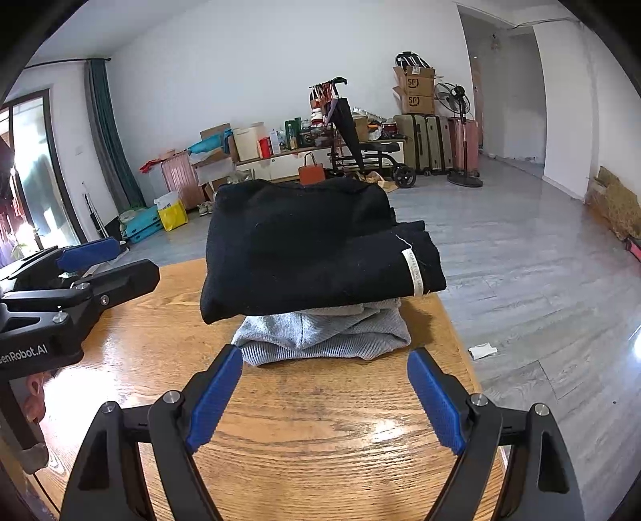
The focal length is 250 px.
<question>What's the camera depth reading for the folded grey garment? Give it in centimeters. A rough figure will do. Just the number. Not visible? Then just say "N/A".</question>
<answer>31</answer>
